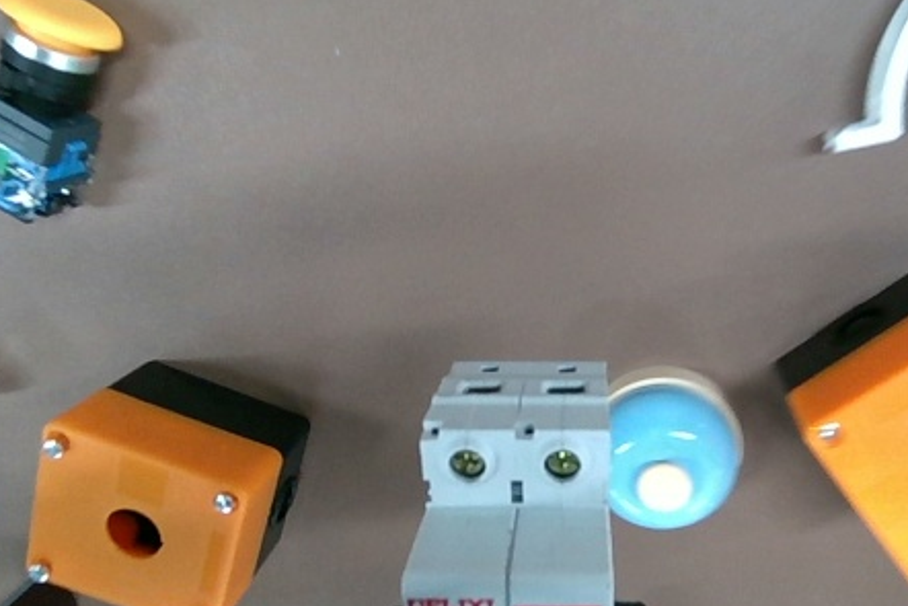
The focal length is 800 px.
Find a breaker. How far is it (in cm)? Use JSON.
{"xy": [510, 563], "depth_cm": 13.9}
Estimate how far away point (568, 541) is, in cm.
14.4
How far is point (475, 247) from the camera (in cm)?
31.2
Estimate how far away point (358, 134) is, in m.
0.300
